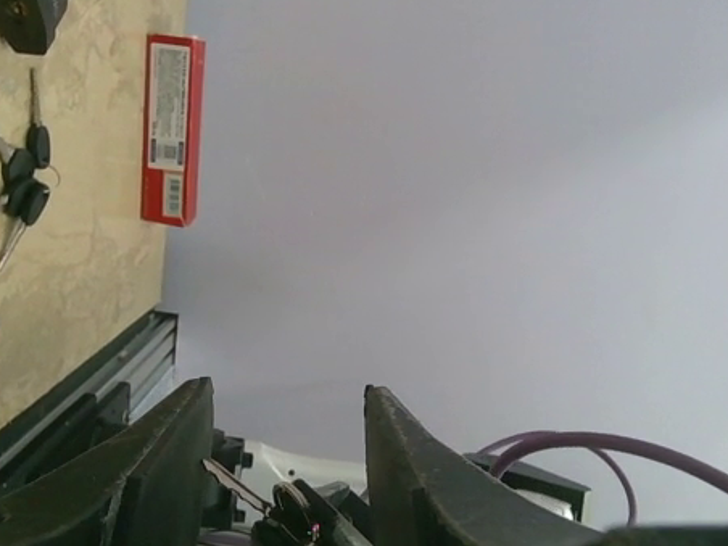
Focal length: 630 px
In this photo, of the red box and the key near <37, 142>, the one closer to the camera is the key.
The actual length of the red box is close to 0.182 m.
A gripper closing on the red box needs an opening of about 0.054 m.
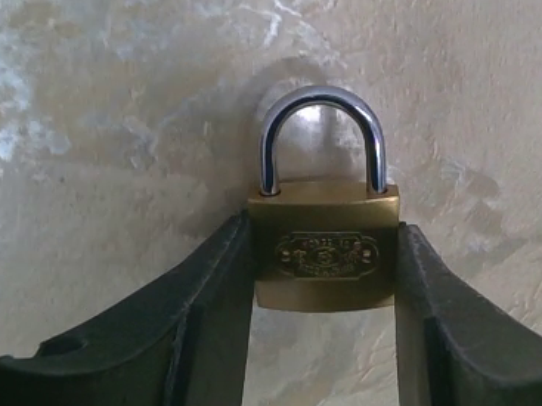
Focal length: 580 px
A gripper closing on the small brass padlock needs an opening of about 0.035 m.
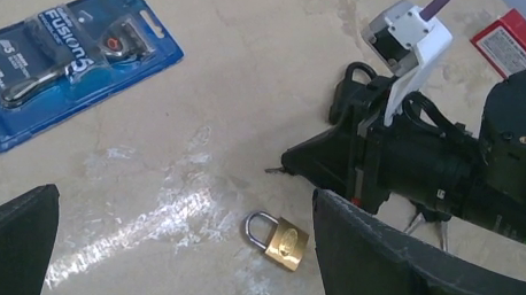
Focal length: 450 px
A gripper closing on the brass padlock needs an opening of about 0.034 m.
